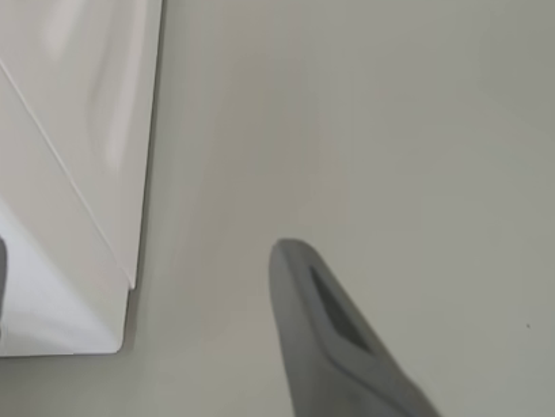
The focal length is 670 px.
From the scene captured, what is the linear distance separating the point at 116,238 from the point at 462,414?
0.562 feet

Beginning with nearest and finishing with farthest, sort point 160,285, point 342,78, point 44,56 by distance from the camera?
1. point 44,56
2. point 160,285
3. point 342,78

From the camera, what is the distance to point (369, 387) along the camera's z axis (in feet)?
0.256

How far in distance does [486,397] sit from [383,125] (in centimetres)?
16.1

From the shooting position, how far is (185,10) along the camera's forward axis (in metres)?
0.500

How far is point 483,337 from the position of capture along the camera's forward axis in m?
0.325

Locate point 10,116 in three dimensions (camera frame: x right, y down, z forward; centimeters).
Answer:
(-9.7, -3.3, 22.8)

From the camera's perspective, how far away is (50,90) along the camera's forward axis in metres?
0.267

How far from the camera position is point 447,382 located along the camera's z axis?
31.6 centimetres

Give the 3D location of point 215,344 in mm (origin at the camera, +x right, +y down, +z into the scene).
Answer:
(-31, 68, 340)

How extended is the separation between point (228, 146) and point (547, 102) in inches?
6.93

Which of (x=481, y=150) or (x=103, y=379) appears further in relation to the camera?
(x=481, y=150)

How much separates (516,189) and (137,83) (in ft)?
0.710

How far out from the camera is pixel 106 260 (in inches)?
12.34

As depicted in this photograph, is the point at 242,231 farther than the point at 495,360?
Yes

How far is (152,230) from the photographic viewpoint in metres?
0.386

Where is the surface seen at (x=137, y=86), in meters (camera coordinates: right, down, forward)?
(-0.085, -0.076, 0.403)

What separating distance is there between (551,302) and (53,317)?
22.1 centimetres

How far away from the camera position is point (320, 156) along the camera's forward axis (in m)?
0.399

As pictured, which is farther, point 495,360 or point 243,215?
point 243,215

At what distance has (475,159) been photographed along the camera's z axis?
0.382 meters

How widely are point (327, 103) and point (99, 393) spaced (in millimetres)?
219

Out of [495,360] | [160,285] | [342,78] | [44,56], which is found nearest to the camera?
[44,56]
